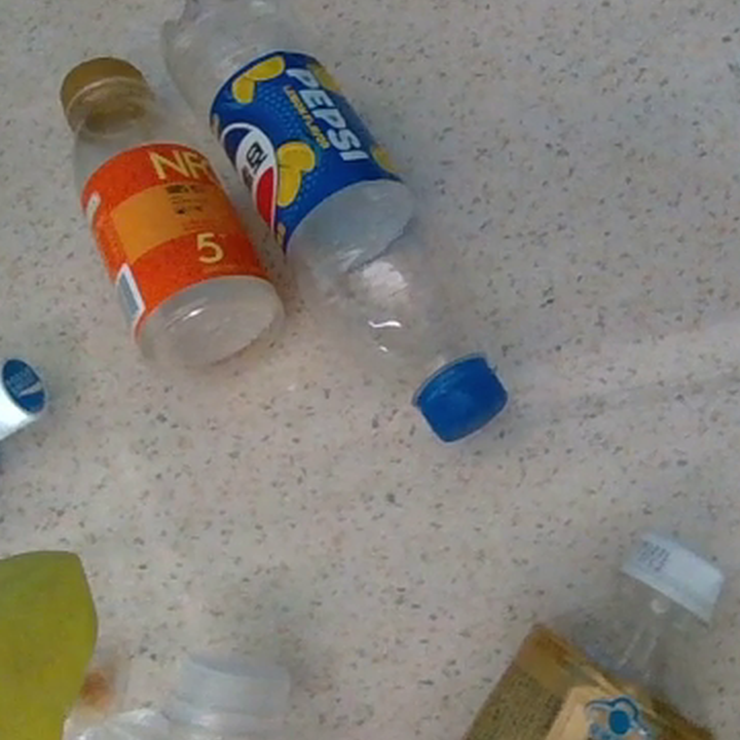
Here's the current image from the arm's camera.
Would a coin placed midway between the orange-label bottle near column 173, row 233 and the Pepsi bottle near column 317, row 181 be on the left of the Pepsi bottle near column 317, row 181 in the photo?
yes
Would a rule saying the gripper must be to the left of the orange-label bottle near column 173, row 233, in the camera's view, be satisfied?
no
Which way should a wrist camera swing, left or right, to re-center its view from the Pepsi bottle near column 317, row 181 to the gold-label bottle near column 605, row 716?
right
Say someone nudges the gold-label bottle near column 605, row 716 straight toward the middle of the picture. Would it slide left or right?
left
